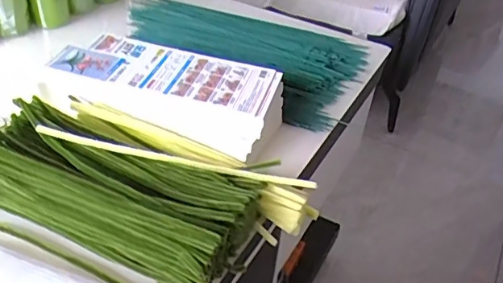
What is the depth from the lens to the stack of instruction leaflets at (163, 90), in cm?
68.1
